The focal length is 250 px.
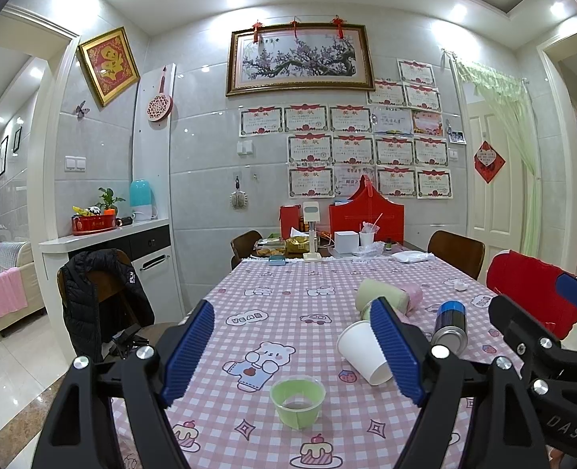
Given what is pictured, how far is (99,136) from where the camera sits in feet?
3.641

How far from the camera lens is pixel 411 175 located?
4.487ft

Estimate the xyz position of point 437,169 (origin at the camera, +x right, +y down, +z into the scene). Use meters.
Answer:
(0.963, -0.426, 1.340)

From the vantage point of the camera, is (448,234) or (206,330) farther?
(448,234)

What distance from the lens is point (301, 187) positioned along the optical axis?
57.06 inches

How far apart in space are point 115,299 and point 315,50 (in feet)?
6.007

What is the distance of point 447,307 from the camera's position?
370 millimetres

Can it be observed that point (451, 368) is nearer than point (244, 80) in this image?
Yes

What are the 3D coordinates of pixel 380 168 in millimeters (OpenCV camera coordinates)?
(556, -403, 1383)

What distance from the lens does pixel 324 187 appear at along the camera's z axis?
1.435m

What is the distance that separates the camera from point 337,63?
1280mm

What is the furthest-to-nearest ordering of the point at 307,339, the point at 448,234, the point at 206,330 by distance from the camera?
the point at 448,234 > the point at 307,339 > the point at 206,330

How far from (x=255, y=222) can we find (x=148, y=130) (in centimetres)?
105.4

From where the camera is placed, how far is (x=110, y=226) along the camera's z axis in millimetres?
1044

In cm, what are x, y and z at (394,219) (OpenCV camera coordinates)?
(56.3, -8.0, 122.4)

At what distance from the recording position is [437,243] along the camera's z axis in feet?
3.513

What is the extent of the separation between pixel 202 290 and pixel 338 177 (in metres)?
1.174

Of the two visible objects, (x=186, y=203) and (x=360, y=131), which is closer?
(x=360, y=131)

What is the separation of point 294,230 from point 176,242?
903 mm

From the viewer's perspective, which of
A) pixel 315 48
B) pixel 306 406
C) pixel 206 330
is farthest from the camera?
pixel 315 48

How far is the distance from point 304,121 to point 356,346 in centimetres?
136.2

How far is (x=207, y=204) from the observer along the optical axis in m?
1.518

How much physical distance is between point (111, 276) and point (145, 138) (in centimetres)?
108.2
